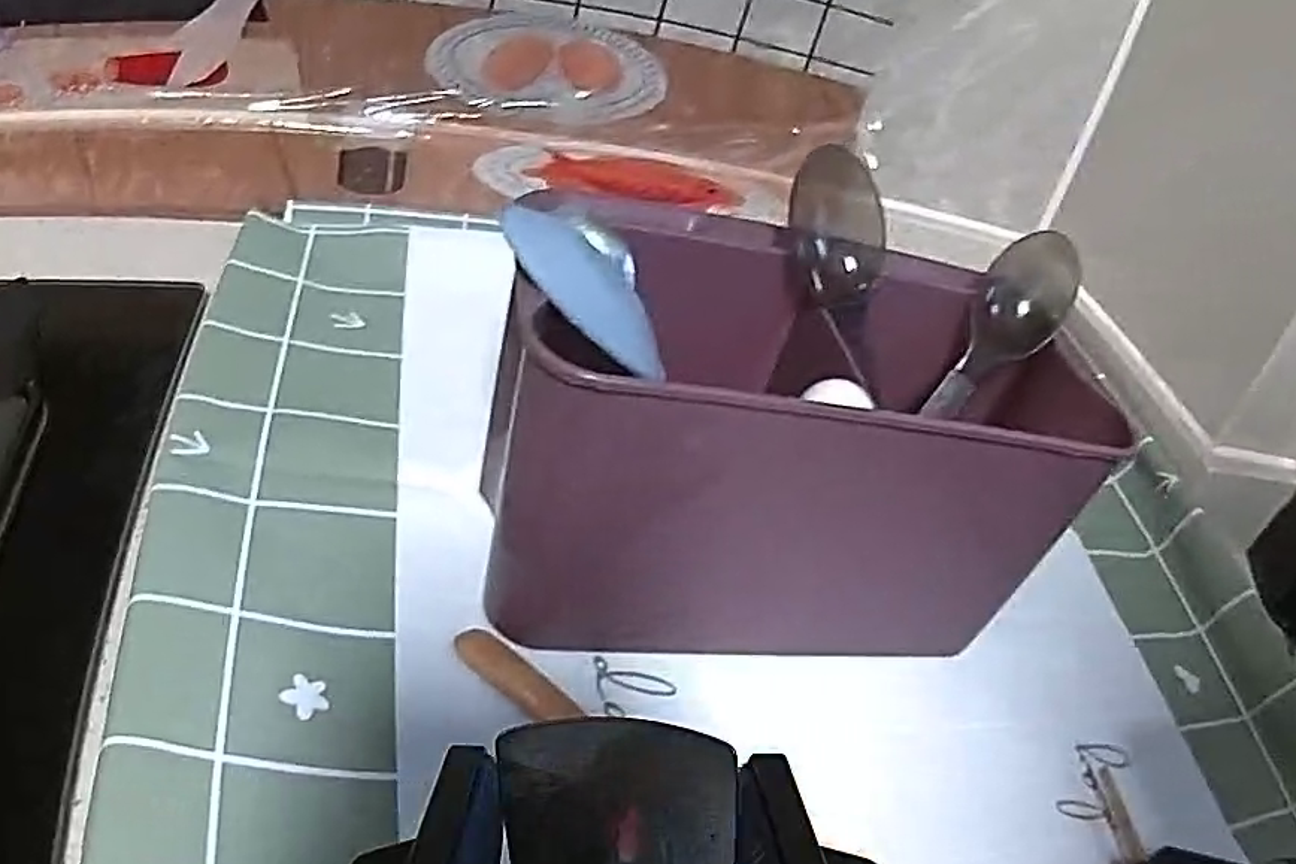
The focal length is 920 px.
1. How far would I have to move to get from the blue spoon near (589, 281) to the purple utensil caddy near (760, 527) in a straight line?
It comes to 8.1 cm.
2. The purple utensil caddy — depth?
25.0 cm, roughly.
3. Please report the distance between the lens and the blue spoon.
That's 22.7 cm.
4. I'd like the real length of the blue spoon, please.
I'd say 5.3 cm.
